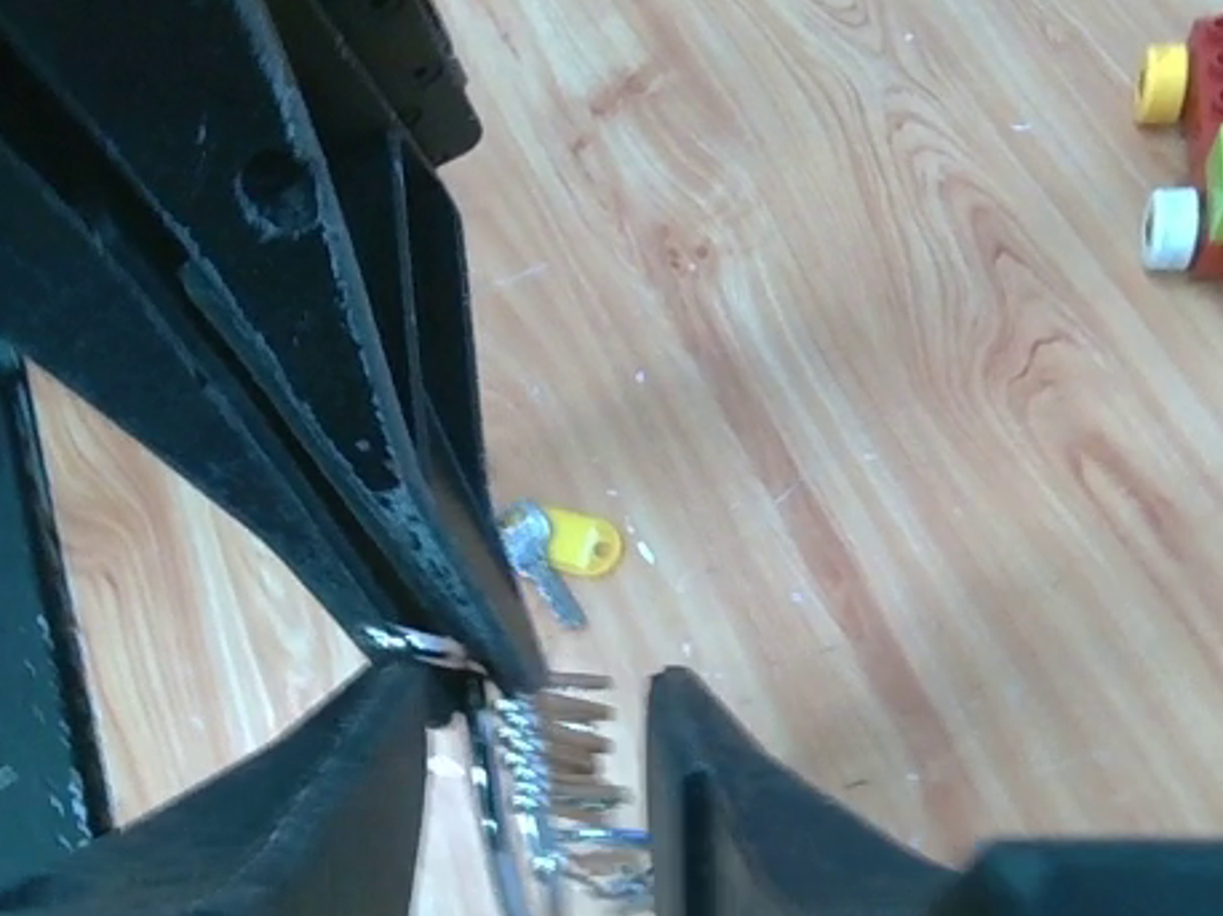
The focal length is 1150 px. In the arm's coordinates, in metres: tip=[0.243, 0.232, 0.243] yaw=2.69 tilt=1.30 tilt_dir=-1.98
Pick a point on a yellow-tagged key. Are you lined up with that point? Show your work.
Yellow-tagged key: at (586, 538)
Where the gripper would land if it went straight down: (554, 712)
Error right in the picture ≈ -0.031 m (measured parallel to the ground, though from here the point appears right of the landing spot)
Error up in the picture ≈ 0.123 m
Picture right, in the arm's axes = (cos(yaw), sin(yaw)) = (cos(2.69), sin(2.69)) = (-0.900, 0.436)
Picture up, in the arm's axes = (-sin(yaw), cos(yaw)) = (-0.436, -0.900)
Move = error right · picture right + error up · picture up = -0.031 · (-0.900, 0.436) + 0.123 · (-0.436, -0.900) = (-0.026, -0.124) m
Target = tip + move = (0.243, 0.232) + (-0.026, -0.124) = (0.217, 0.108) m
Length of the move = √((-0.026)² + (-0.124)²) = 0.127 m
Lined up (within 0.02 m)? 0.127 ≥ 0.02, so no
